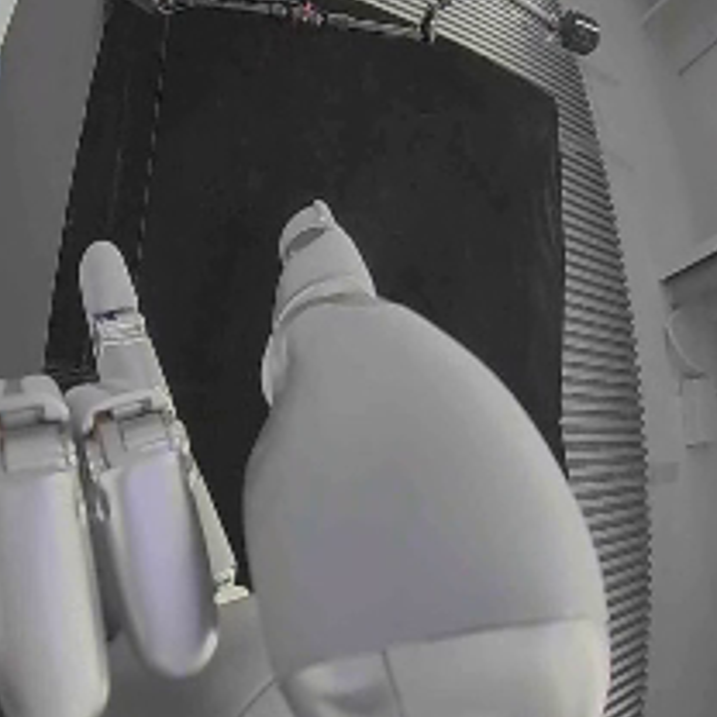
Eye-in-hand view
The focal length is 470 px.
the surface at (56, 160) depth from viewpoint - 16.2in
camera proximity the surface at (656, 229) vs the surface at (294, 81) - the surface at (294, 81)
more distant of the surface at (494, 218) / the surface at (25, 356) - the surface at (494, 218)
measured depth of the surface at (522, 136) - 54.1in
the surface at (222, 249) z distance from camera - 37.0in
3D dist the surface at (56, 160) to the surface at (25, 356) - 7.1in
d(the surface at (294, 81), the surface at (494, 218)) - 25.5in
